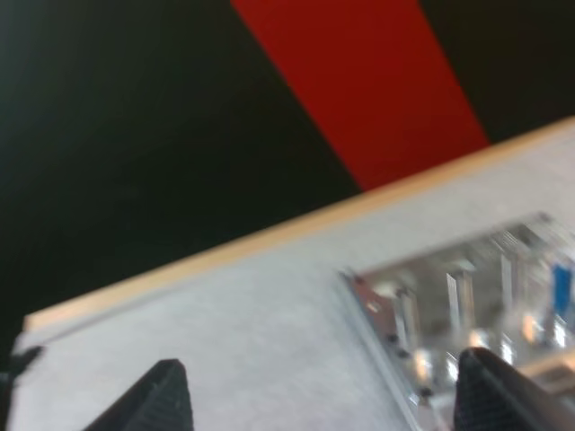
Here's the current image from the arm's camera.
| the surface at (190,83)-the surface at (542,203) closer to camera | The surface at (542,203) |
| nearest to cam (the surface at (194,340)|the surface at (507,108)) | The surface at (194,340) |
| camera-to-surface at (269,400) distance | 55.7 cm |
